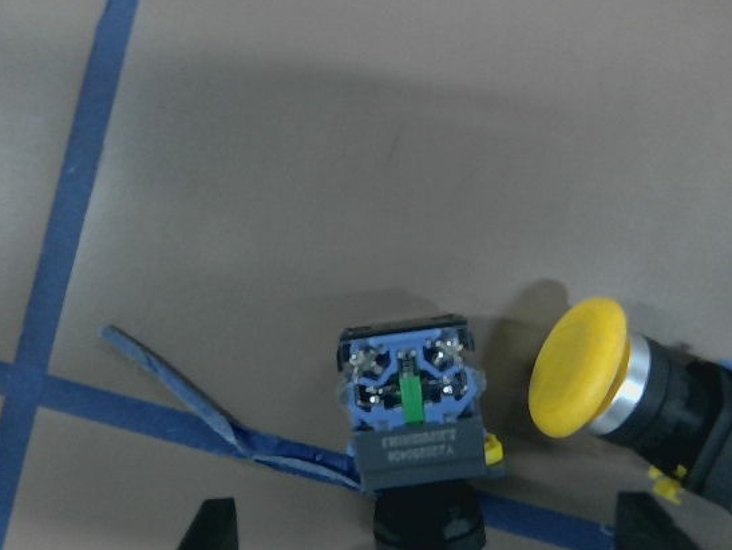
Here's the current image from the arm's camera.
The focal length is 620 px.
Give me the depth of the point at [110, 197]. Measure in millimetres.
185 mm
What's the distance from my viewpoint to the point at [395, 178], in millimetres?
183 mm
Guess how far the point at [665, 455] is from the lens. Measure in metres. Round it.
0.16 m
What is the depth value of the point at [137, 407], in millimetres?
187 mm
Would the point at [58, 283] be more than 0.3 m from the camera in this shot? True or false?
false
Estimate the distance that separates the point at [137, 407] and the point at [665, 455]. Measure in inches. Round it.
6 in
